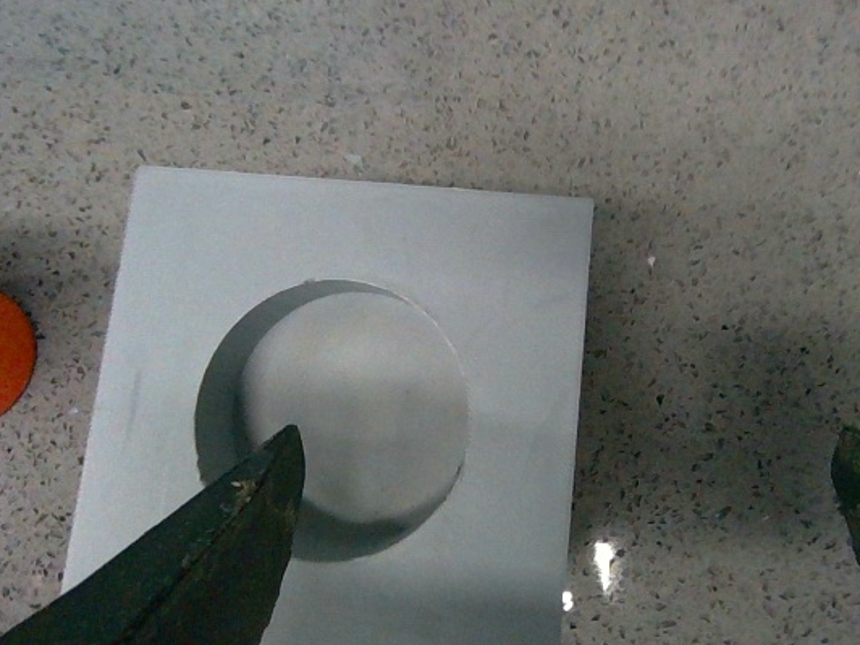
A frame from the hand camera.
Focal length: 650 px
the orange cylinder fingertip range (cm) = 18.0
axial distance tip to the round-recess cube (cm) = 2.5
in-plane offset from the gripper's centerline to the round-recess cube (cm) = 0.8 to the left / 0.9 up
